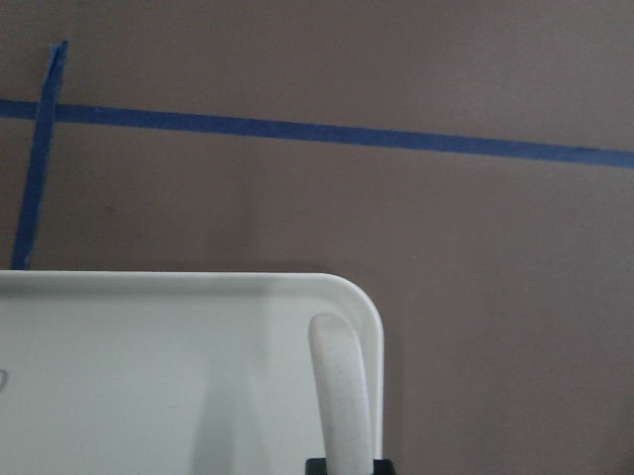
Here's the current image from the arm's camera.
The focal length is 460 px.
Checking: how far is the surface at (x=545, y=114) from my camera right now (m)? about 0.270 meters
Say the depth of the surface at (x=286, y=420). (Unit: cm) about 23.3 centimeters
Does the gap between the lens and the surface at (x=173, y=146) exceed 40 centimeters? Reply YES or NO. NO
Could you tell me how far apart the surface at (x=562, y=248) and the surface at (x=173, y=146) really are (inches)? about 8.8 inches
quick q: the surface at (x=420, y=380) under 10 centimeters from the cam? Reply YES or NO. NO
